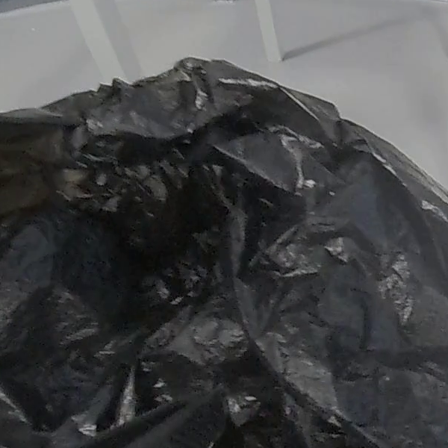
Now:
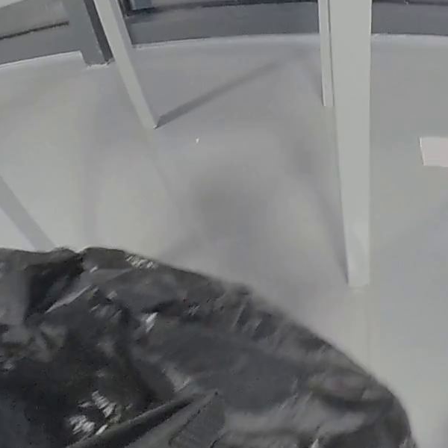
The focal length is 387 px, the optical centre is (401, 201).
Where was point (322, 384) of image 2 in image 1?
moved
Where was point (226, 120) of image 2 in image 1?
[352, 63]
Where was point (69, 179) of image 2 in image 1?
hidden
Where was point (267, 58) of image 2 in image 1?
[395, 14]
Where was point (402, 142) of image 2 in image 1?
out of view
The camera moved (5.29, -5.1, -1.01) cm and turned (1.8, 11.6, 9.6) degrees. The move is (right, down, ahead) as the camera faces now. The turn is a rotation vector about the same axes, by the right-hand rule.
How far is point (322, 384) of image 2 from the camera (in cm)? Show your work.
Match in image 1: it moved, so can't triangulate
Depth by eye ≈ 12.4 cm
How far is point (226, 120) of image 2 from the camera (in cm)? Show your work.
Match in image 1: (352, 63)
Lens distortion: too large to triangulate
Depth by eye ≈ 64.2 cm
